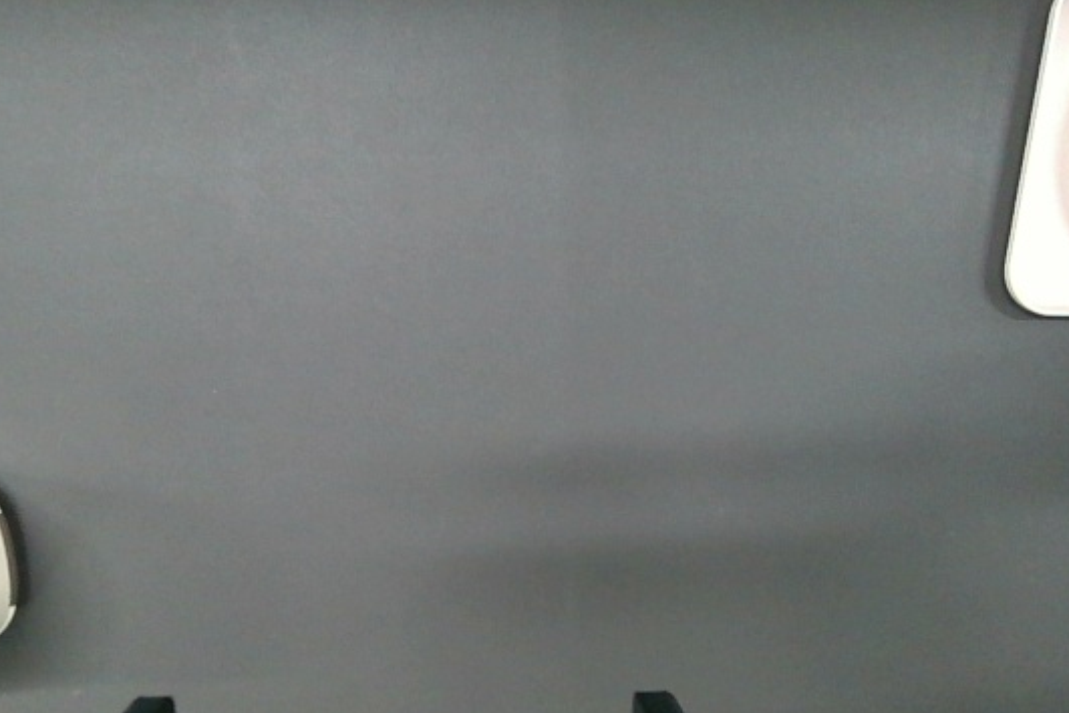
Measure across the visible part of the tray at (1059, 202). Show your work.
Physical size ≈ 19.1 cm
Opposite edges: (1049, 11), (1049, 317)
Size in the image = 317 - 11 = 306 px
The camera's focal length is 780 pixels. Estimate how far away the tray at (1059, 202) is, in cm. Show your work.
Depth = focal length × physical size / size in the image = 780 × 19.1 / 306 = 48.7 cm
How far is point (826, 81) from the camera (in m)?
0.498
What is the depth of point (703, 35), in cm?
49.1
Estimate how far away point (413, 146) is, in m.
0.506
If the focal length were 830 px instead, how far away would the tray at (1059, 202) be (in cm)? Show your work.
Depth = focal length × physical size / size in the image = 830 × 19.1 / 306 = 51.8 cm
